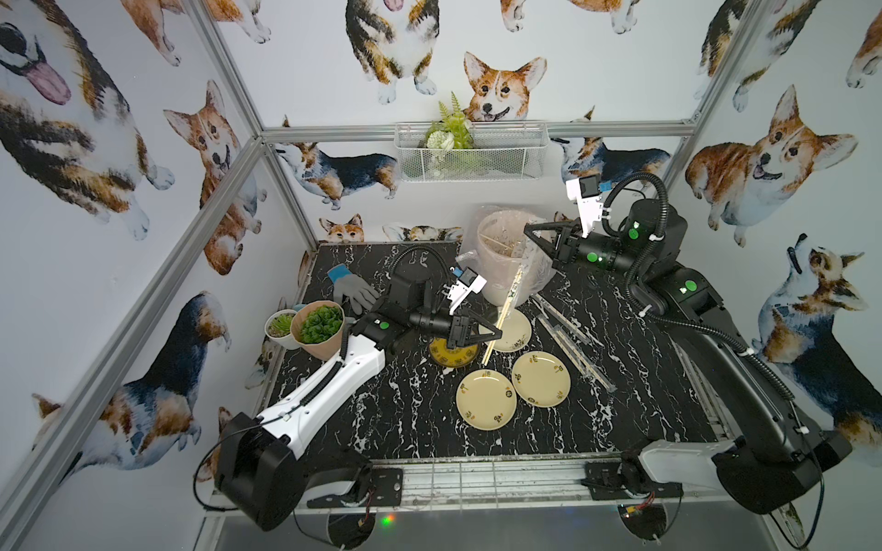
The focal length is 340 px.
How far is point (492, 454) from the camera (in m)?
0.802
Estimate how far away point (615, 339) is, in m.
0.992
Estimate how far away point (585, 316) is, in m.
1.046
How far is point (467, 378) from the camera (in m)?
0.901
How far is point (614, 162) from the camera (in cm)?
106.0
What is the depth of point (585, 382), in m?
0.906
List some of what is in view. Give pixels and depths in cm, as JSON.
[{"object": "white pot green plant", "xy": [278, 324], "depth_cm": 89.5}, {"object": "artificial fern with flower", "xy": [450, 145], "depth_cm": 83.1}, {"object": "grey blue work glove", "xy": [344, 283], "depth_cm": 113.7}]
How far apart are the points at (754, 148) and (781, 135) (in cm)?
7.1
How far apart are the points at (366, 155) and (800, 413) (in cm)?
105.8
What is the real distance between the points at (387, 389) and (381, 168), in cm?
65.1
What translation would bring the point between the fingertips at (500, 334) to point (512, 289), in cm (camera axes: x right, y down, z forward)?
2.3, -8.6, -0.9
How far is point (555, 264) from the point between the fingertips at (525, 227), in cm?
9.4
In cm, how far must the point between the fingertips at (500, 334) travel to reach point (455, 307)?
10.4
